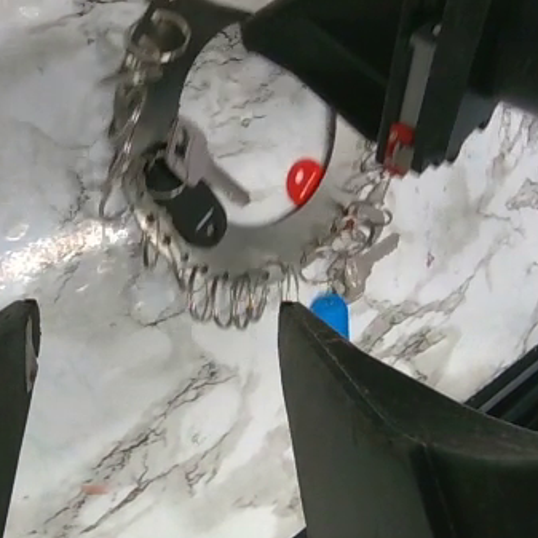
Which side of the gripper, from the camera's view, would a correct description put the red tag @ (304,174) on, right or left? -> right
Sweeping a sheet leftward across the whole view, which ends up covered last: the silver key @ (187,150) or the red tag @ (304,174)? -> the silver key
